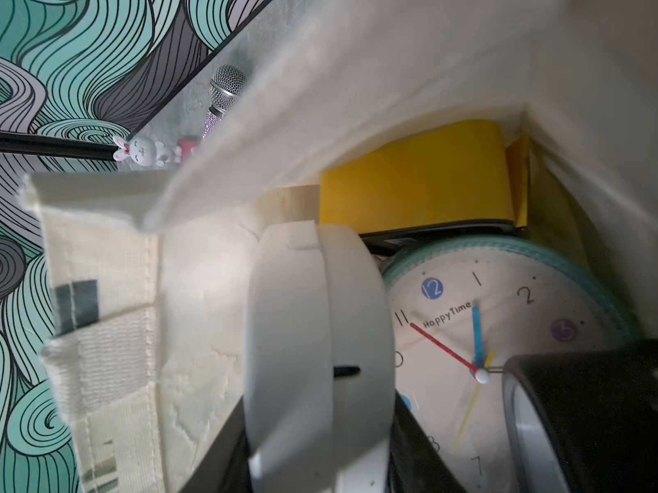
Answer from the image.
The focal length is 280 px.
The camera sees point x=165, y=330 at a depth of 0.125m.
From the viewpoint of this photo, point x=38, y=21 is 0.343m away.
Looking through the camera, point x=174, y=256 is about 0.116m away.
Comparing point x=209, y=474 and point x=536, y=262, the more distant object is point x=536, y=262.
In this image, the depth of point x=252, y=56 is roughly 0.374m.
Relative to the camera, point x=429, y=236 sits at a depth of 0.126m.
